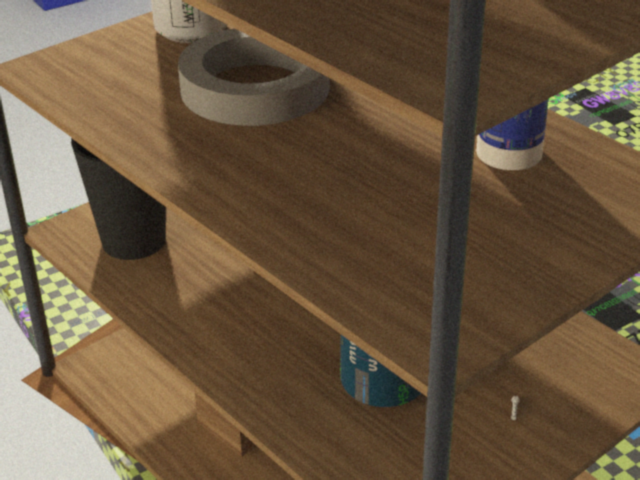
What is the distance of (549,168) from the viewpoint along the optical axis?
29.08 inches

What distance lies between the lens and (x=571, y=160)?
74.6 centimetres

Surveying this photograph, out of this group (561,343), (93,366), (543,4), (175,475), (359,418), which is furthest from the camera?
(93,366)

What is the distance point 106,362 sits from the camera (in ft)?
3.45

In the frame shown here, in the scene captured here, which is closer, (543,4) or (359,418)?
(543,4)

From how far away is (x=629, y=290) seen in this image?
1.14 metres

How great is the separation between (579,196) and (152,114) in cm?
30.7

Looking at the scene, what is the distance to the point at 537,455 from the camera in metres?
0.74

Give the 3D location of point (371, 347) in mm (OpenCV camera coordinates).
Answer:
(28, 58, 599)

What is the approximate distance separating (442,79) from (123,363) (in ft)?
2.03

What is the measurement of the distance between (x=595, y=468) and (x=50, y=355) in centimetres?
49.8

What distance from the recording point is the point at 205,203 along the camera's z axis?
71.1cm

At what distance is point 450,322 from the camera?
52.9cm

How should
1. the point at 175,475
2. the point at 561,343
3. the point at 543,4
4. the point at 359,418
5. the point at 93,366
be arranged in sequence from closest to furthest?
the point at 543,4 → the point at 359,418 → the point at 561,343 → the point at 175,475 → the point at 93,366

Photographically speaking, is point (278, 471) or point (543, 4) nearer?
point (543, 4)

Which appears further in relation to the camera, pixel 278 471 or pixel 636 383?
pixel 278 471

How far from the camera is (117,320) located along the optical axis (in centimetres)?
86.7

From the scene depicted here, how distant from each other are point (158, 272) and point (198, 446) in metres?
0.16

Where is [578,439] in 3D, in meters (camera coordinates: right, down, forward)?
(0.174, 0.134, 0.752)

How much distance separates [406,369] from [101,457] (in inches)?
54.06

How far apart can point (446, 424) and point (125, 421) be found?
486mm

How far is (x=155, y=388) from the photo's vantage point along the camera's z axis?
1.02 metres

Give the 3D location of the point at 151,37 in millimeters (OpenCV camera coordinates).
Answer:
(-137, -164, 907)
